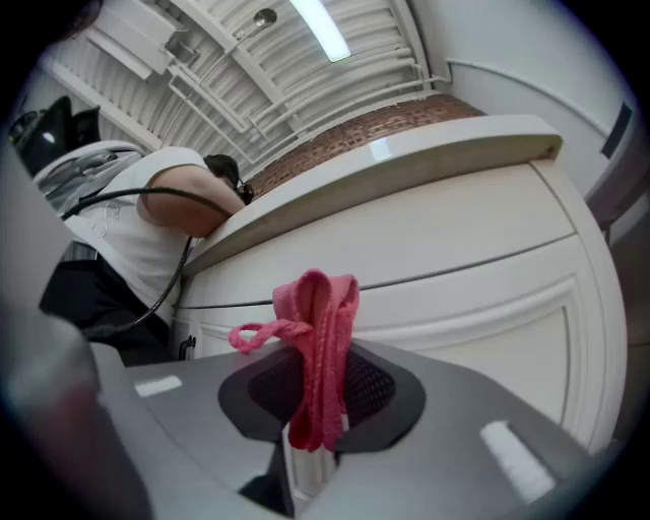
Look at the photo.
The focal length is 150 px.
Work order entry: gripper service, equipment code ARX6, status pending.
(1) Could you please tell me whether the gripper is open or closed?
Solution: Closed on the pink cloth
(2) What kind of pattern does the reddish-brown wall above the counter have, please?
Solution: It has a brick-like pattern.
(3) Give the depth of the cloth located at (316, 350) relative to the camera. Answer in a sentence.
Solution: Seen from the camera, the cloth located at (316, 350) lies at a depth of 3.3in.
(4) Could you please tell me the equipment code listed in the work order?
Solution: The equipment code listed is ARX6.
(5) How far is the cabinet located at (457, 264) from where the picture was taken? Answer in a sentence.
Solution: The distance from the camera to the cabinet located at (457, 264) is 3.7in.
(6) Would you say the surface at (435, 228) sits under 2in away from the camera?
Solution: no
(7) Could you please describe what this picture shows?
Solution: A wide-angle view from a gripper shows a pink cloth at its front, with white cabinetry behind it and a person in a white shirt leaning over the counter on the left.
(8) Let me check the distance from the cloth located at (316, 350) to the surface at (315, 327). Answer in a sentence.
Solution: The vector from the cloth located at (316, 350) to the surface at (315, 327) has a length of 0.6in.
